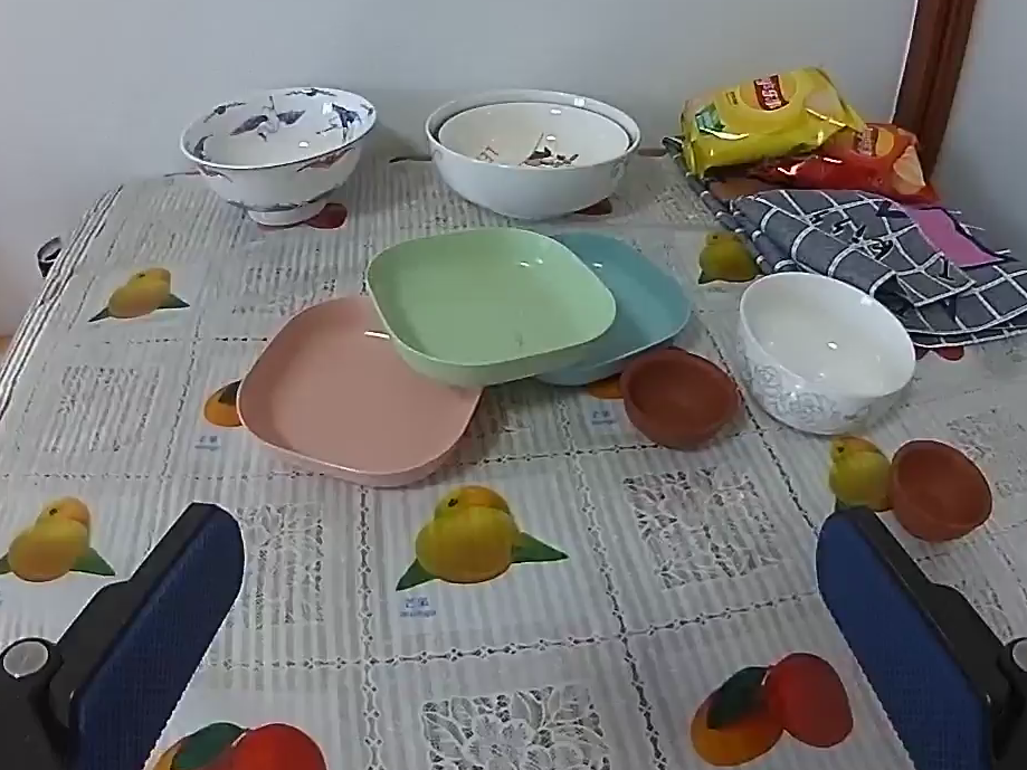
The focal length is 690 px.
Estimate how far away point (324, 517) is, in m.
0.351
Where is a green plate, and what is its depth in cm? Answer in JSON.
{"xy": [477, 306], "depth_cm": 44.7}
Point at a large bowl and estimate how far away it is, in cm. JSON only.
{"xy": [540, 140], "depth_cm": 68.6}
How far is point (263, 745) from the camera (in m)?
0.245
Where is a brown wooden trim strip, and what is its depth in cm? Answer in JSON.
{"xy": [937, 3], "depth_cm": 68.3}
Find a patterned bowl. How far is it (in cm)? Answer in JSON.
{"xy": [825, 351], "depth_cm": 44.4}
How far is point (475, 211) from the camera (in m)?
0.616
